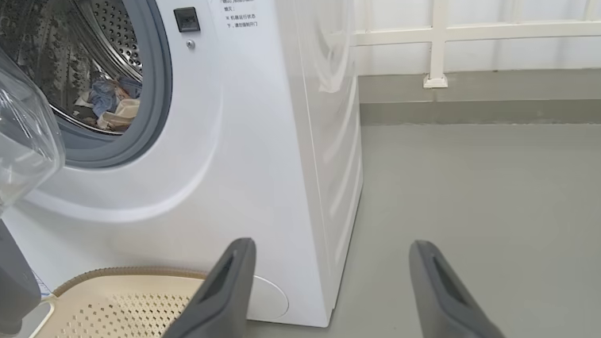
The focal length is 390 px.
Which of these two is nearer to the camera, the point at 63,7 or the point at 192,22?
the point at 192,22

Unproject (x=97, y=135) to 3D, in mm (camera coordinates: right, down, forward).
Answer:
(-270, -45, 533)

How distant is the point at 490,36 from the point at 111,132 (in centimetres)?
93.7

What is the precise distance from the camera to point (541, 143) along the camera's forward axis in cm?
90.2

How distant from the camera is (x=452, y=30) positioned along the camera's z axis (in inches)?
39.88

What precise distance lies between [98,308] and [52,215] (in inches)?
5.85

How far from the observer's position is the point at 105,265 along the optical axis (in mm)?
584

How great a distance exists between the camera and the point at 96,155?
49.5cm

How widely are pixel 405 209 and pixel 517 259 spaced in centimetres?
22.4

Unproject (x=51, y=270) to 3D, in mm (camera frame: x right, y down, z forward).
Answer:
(-399, 164, 631)

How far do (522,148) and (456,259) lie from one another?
42.0 centimetres

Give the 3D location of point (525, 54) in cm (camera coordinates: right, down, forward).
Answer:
(64.9, -33.1, 109.6)

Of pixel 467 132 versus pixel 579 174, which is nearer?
pixel 579 174

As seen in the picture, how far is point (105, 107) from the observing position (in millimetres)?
593

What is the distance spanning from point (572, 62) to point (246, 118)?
1113 millimetres

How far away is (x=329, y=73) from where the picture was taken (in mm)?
507

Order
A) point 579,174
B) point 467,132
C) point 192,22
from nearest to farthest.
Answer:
point 192,22 < point 579,174 < point 467,132

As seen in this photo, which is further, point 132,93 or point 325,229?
point 132,93

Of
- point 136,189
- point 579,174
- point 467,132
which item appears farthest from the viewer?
point 467,132

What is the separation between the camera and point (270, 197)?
437 millimetres

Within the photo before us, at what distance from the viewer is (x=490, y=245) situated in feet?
2.127

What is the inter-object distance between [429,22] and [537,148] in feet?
1.447

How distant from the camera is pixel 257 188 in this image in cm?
43.4
